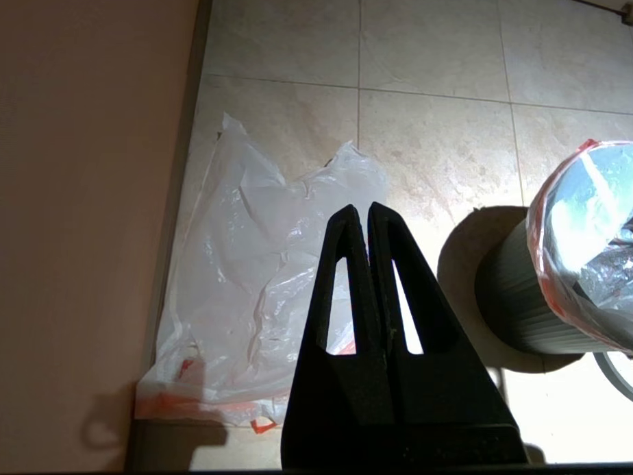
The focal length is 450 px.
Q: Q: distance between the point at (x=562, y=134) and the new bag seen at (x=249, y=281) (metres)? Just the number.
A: 0.701
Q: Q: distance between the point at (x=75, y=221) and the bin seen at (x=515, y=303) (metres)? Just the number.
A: 0.549
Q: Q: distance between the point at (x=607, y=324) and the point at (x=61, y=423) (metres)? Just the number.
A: 0.513
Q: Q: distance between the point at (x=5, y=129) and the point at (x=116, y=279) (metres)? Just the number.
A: 0.222
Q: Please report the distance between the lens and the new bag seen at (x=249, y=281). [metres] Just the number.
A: 0.544
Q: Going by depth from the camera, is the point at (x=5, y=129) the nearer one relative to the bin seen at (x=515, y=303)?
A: Yes
